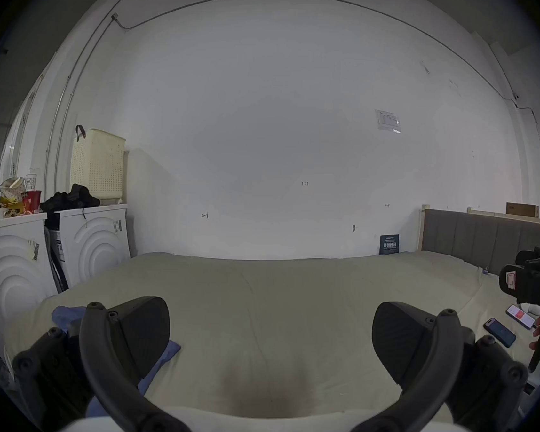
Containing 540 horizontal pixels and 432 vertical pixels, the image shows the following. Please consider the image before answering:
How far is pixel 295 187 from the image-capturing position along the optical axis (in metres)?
1.095

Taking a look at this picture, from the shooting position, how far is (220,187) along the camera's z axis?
1103mm

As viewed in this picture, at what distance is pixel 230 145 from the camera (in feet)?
3.537

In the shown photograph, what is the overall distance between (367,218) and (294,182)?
1.791ft

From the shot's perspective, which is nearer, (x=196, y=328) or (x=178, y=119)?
(x=196, y=328)

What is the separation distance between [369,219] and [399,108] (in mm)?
936

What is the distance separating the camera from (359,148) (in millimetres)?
1062

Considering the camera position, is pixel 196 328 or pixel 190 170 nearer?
pixel 196 328

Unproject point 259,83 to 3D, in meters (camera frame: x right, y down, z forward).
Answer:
(-0.077, -0.907, 1.032)

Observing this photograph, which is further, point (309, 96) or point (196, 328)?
point (309, 96)

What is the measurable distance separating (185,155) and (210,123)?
0.882ft

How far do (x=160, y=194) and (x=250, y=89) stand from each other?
950mm

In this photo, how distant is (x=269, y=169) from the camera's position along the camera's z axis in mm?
1088

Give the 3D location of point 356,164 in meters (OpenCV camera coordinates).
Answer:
(0.568, -0.339, 1.073)

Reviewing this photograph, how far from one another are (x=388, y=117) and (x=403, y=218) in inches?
30.06

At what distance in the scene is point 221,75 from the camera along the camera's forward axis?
3.367ft

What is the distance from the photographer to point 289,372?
285 millimetres

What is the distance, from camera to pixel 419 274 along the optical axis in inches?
26.04

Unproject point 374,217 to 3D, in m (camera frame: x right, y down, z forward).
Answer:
(0.708, 0.008, 1.101)

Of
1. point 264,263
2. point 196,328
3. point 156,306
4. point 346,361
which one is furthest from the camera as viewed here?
point 264,263

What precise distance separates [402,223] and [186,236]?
1540 mm

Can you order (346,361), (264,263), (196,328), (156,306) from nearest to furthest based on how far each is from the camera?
1. (156,306)
2. (346,361)
3. (196,328)
4. (264,263)

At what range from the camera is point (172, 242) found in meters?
1.140
